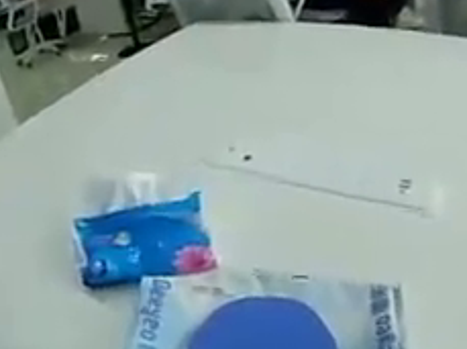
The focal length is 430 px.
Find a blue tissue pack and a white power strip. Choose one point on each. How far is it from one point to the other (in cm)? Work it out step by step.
Blue tissue pack: at (145, 239), depth ≈ 40.9 cm
White power strip: at (329, 178), depth ≈ 50.5 cm
Difference in the image plane ≈ 20.8 cm
Depth difference = 50.5 - 40.9 = 9.6 cm
Straight-line distance = sqrt(difference in the image plane^2 + depth difference^2) = sqrt(20.8^2 + 9.6^2) = 22.9 cm
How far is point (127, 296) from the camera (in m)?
0.40
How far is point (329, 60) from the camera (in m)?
0.82
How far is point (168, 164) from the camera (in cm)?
58.8
